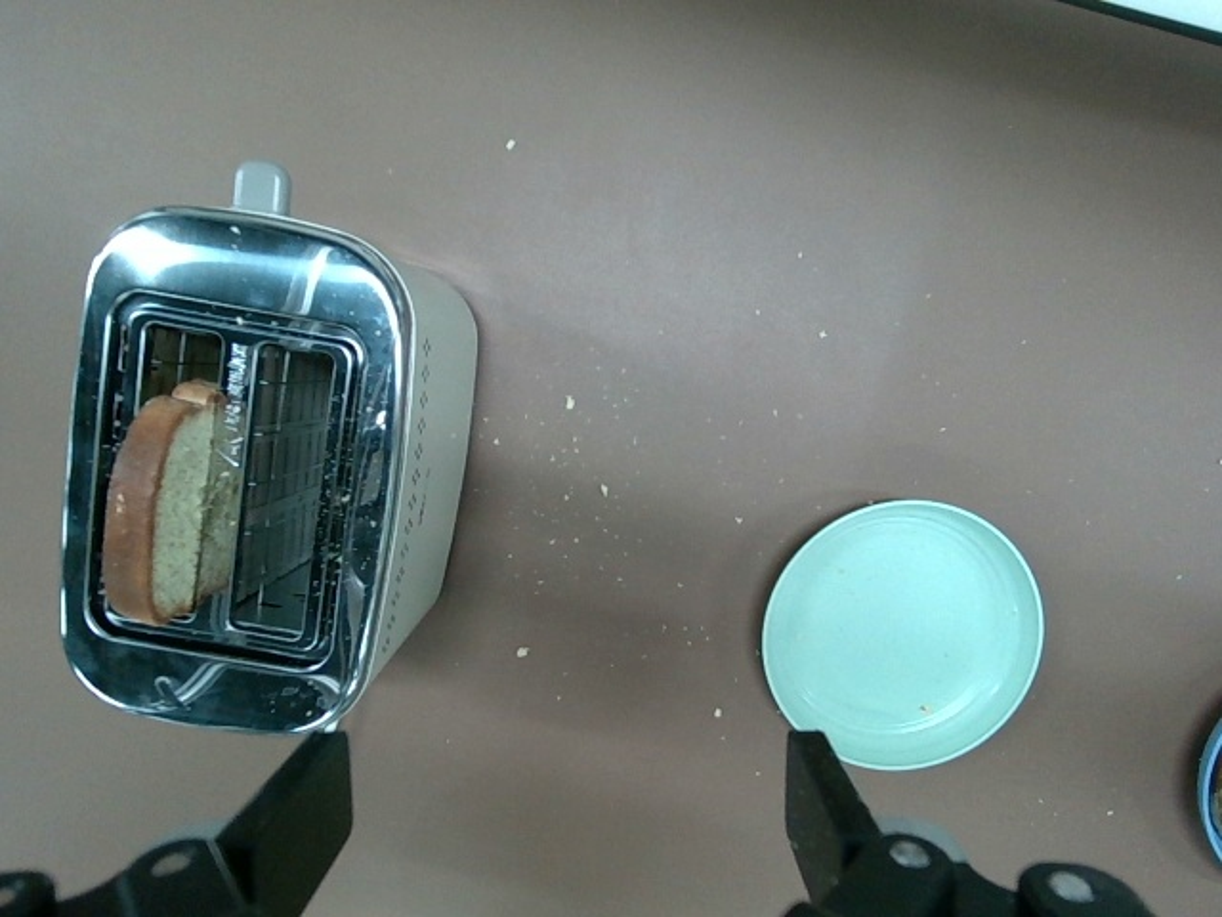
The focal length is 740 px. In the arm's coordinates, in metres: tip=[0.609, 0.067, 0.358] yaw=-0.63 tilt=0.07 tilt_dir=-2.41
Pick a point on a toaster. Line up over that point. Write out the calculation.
Toaster: pixel (337, 348)
Where the gripper would land: (610, 473)
Gap right in the picture ≈ -0.117 m
Gap up in the picture ≈ 0.091 m
Picture right, in the arm's axes = (cos(yaw), sin(yaw)) = (cos(-0.63), sin(-0.63)) = (0.808, -0.589)
Picture up, in the arm's axes = (-sin(yaw), cos(yaw)) = (0.589, 0.808)
Move = gap right × picture right + gap up × picture up = -0.117 × (0.808, -0.589) + 0.091 × (0.589, 0.808) = (-0.041, 0.142) m
New position = tip + move = (0.609, 0.067) + (-0.041, 0.142) = (0.568, 0.209) m
Distance to move = √((-0.041)² + 0.142²) = 0.148 m
Lined up before the move (within 0.02 m)? 0.148 ≥ 0.02, so no
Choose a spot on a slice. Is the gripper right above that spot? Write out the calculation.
Slice: pixel (172, 497)
Where the gripper would land: (610, 473)
Gap right in the picture ≈ -0.179 m
Gap up in the picture ≈ 0.030 m (as if seen from straight overhead; perspective puts the point's pixel below the landing spot)
Picture right, in the arm's axes = (cos(yaw), sin(yaw)) = (cos(-0.63), sin(-0.63)) = (0.808, -0.589)
Picture up, in the arm's axes = (-sin(yaw), cos(yaw)) = (0.589, 0.808)
Move = gap right × picture right + gap up × picture up = -0.179 × (0.808, -0.589) + 0.030 × (0.589, 0.808) = (-0.127, 0.130) m
New position = tip + move = (0.609, 0.067) + (-0.127, 0.130) = (0.482, 0.197) m
Distance to move = √((-0.127)² + 0.130²) = 0.182 m
Lined up (within 0.02 m)? 0.182 ≥ 0.02, so no
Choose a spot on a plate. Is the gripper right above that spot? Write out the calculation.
Plate: pixel (905, 616)
Where the gripper would land: (610, 473)
Gap right in the picture ≈ 0.211 m
Gap up in the picture ≈ -0.107 m
Picture right, in the arm's axes = (cos(yaw), sin(yaw)) = (cos(-0.63), sin(-0.63)) = (0.808, -0.589)
Picture up, in the arm's axes = (-sin(yaw), cos(yaw)) = (0.589, 0.808)
Move = gap right × picture right + gap up × picture up = 0.211 × (0.808, -0.589) + (-0.107) × (0.589, 0.808) = (0.107, -0.211) m
New position = tip + move = (0.609, 0.067) + (0.107, -0.211) = (0.716, -0.144) m
Distance to move = √(0.107² + (-0.211)²) = 0.237 m
Lined up (within 0.02 m)? 0.237 ≥ 0.02, so no
